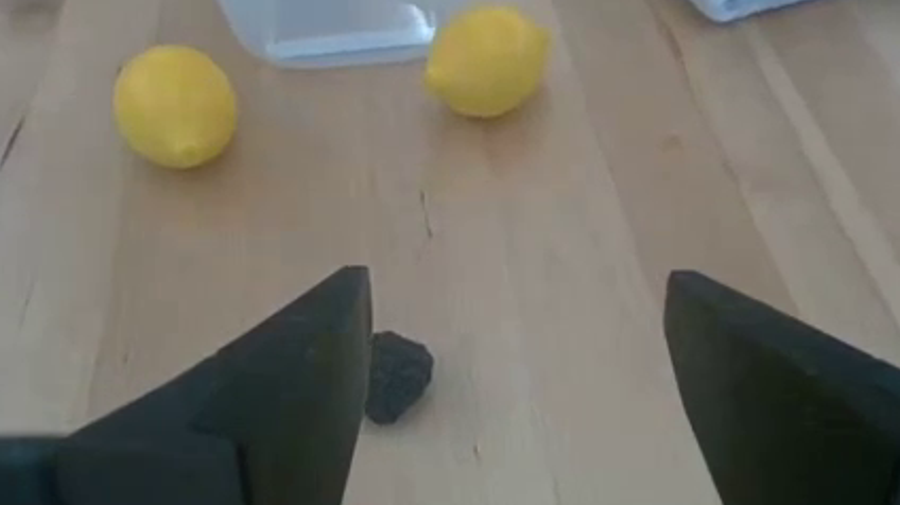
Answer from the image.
Q1. Which way, left or right, should a helper shove the lemon at 175,92, as seen by the camera, so the gap between it and the gripper shrinks?
A1. right

Q2. Which side of the lemon at 175,92 is the inner side, facing the small dark berry at 400,357, in the image, left or right?
A2. right

